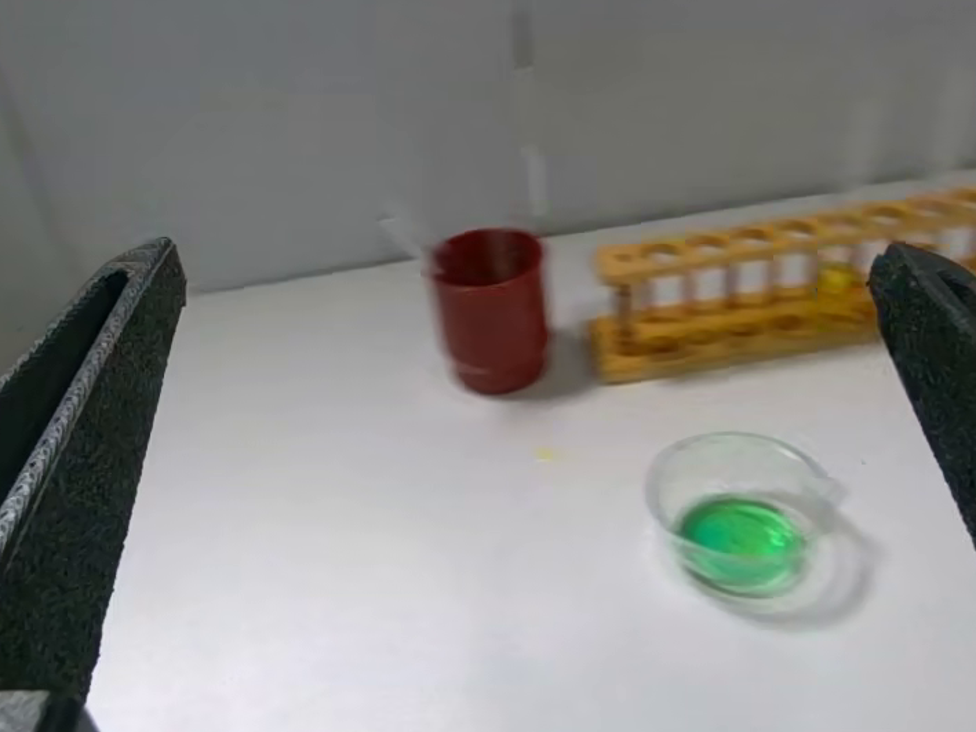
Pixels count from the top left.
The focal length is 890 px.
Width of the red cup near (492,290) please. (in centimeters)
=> 7.0 centimeters
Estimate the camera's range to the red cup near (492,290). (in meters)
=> 0.556 meters
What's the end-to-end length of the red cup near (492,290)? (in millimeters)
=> 114 millimeters
